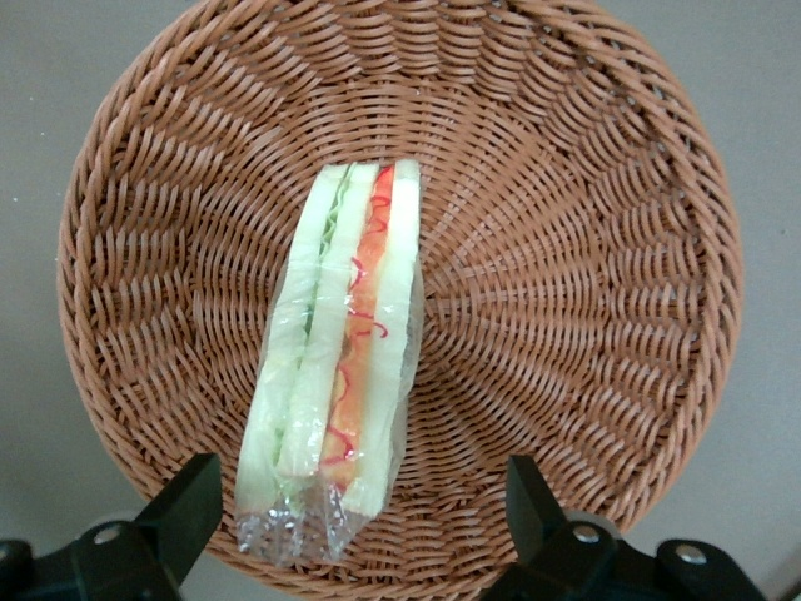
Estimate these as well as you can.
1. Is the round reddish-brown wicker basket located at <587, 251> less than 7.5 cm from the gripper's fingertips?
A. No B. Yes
A
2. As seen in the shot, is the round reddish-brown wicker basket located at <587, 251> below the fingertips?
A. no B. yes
A
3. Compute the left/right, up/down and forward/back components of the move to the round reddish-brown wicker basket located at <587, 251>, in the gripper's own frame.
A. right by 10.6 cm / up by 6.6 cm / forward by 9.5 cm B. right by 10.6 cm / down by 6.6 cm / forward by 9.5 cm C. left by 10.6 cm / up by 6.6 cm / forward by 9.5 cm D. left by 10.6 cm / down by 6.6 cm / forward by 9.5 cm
A
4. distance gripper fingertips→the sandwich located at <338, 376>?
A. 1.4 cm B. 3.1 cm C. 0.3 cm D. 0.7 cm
B
